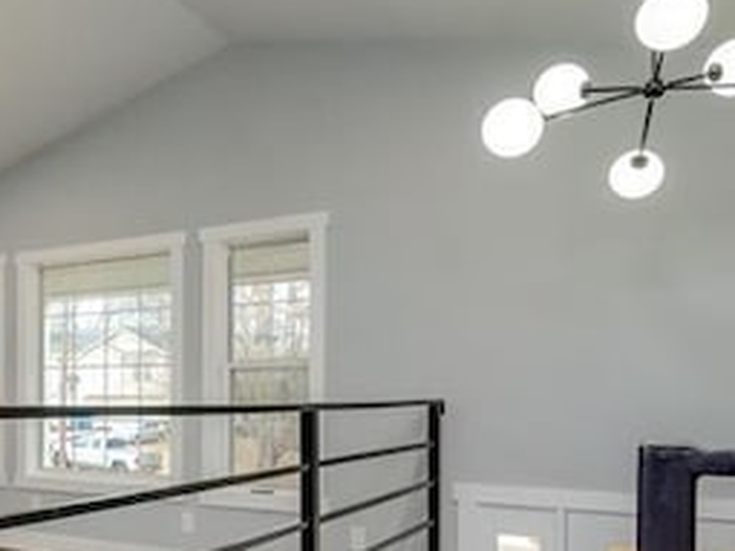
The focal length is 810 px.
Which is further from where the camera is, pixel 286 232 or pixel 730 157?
pixel 286 232

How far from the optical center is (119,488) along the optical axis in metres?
5.38

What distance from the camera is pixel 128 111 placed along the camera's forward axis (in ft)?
18.6

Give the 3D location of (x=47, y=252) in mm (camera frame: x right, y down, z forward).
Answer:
(-2405, -196, 5786)

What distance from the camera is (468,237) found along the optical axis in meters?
4.68

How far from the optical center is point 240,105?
5.34 metres

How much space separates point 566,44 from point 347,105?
3.84ft

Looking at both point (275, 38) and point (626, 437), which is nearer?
point (626, 437)

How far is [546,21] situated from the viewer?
4.30 m

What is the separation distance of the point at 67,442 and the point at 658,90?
4578mm

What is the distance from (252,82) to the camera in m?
5.34

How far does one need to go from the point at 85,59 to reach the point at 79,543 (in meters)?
3.28

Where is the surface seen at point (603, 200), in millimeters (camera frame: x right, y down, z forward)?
(1072, -329, 4475)

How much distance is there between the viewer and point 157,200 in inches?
217

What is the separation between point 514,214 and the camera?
461cm

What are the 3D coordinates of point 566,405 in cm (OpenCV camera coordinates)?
(93, 67, 438)

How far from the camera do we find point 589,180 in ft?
14.8

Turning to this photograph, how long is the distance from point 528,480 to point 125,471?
2.76 meters

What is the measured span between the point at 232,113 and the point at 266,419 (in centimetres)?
198

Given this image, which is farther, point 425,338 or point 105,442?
point 105,442

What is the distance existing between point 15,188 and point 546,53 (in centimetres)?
380
